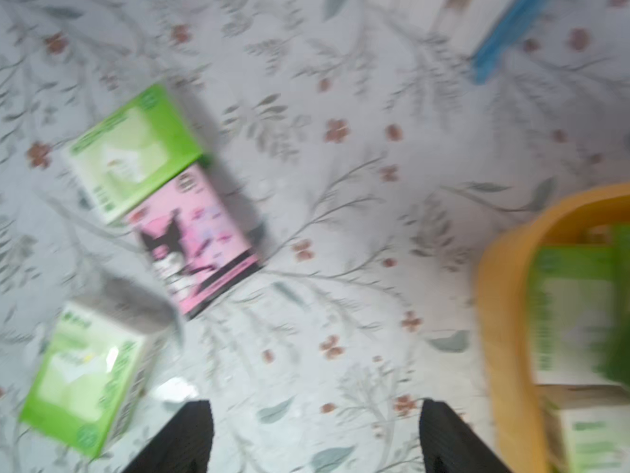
Question: Which way should the camera turn, left or right, for the storage box at (108, 336) to leave the frame before whatever is at the centre of the current view does?
1) right
2) left
Answer: 1) right

Question: Would nudging the pink packet at (200, 251) a little to the left in the camera's view make the gap between the pink packet at (200, 251) and the gripper smaller or larger?
1) larger
2) smaller
Answer: 1) larger

